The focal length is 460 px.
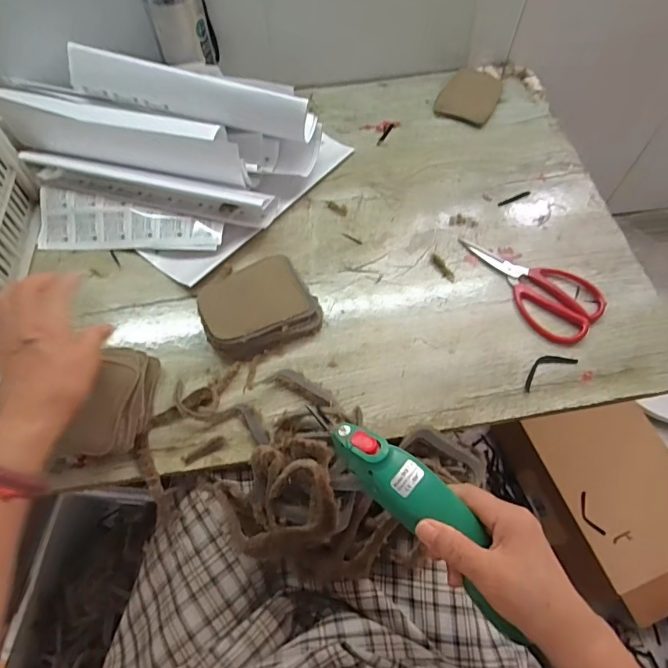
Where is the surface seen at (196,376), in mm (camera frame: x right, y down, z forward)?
(-159, 49, 530)

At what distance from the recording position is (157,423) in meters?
0.499

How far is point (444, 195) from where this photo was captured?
2.184 ft

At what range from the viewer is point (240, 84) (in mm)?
609

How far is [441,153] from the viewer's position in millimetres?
707

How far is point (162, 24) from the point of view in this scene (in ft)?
2.023

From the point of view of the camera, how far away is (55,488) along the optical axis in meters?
0.463

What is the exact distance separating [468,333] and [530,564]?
11.63 inches

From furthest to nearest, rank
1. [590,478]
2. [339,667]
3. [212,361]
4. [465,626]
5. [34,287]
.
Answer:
[590,478] → [212,361] → [465,626] → [34,287] → [339,667]

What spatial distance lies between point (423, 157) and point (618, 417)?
0.632 metres

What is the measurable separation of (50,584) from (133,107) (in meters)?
0.792

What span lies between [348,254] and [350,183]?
133mm

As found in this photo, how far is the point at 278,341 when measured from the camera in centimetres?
53.1

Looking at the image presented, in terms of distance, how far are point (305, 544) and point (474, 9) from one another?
81.2 cm

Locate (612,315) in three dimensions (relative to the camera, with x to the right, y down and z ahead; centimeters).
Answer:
(34.1, -2.2, 56.2)

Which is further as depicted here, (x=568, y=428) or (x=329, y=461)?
(x=568, y=428)

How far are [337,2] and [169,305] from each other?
1.857ft

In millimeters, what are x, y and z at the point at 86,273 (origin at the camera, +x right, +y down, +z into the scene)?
(-321, -79, 596)

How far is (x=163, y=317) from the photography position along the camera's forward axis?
568 millimetres

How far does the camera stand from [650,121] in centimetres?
99.6

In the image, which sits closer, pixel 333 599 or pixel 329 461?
pixel 329 461

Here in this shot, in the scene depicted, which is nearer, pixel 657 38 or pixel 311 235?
pixel 311 235

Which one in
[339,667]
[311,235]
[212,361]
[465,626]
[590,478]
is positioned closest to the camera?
[339,667]
